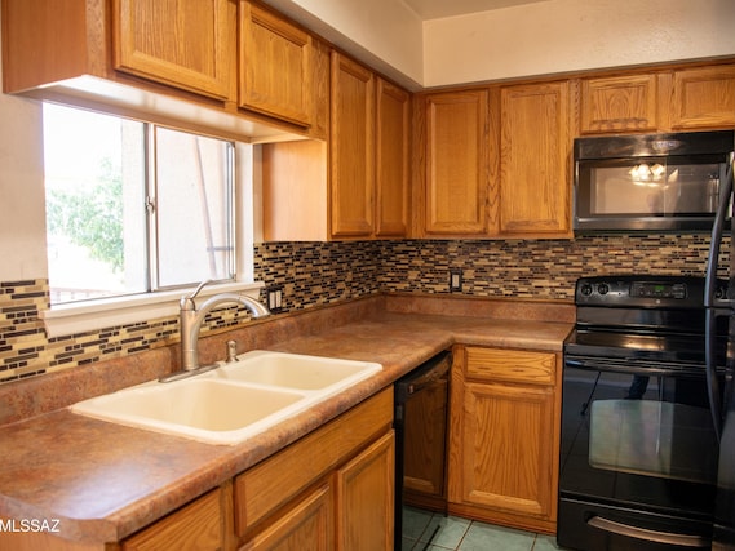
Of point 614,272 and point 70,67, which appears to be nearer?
point 70,67

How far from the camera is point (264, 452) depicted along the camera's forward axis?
127 centimetres

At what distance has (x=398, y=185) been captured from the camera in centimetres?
287

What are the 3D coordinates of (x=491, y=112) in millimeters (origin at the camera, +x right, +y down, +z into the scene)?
(613, -806, 2836)

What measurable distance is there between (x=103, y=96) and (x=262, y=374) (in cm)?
105

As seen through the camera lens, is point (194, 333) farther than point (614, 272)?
No

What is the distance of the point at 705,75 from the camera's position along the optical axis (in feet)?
8.11

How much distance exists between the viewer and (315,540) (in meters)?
1.54

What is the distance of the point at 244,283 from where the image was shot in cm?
226

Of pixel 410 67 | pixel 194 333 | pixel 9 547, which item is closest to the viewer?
pixel 9 547

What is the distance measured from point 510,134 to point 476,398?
1.28 m

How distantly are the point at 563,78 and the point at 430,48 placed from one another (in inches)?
26.5

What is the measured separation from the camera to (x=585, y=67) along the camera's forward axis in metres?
2.59

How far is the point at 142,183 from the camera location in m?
1.89

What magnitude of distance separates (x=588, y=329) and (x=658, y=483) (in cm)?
76

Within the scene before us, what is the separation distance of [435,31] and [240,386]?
6.86ft

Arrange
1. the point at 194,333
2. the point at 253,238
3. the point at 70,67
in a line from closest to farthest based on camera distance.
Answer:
the point at 70,67, the point at 194,333, the point at 253,238

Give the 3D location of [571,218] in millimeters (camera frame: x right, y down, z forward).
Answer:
(947, -264, 2665)

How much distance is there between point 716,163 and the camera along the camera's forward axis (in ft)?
7.79

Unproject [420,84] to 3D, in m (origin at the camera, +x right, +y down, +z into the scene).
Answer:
(0.27, -0.96, 2.87)

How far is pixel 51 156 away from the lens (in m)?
1.61

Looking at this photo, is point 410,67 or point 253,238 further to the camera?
point 410,67

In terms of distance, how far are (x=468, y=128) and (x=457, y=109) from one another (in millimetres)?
118
